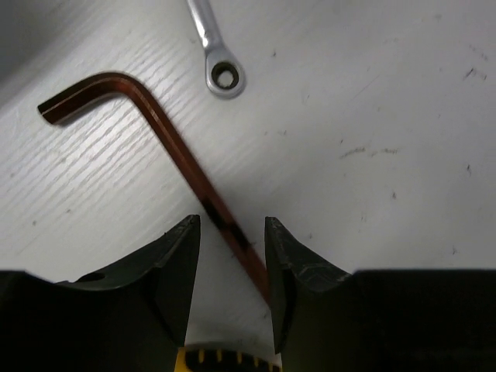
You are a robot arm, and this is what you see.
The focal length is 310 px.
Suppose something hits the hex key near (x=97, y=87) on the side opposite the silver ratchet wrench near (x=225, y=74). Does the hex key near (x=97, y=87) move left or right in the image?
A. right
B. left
A.

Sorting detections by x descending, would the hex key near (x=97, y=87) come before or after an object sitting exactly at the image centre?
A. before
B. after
B.

